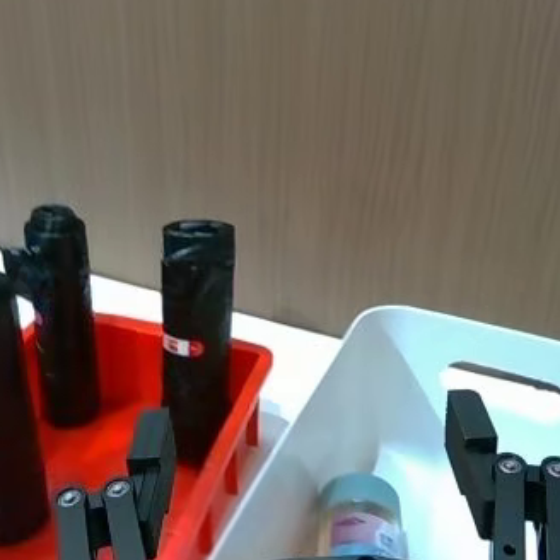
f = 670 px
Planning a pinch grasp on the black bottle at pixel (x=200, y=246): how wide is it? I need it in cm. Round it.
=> ~4 cm.
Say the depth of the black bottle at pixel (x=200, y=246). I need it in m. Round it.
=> ~0.41 m.
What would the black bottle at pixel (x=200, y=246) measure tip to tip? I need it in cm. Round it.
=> ~16 cm.
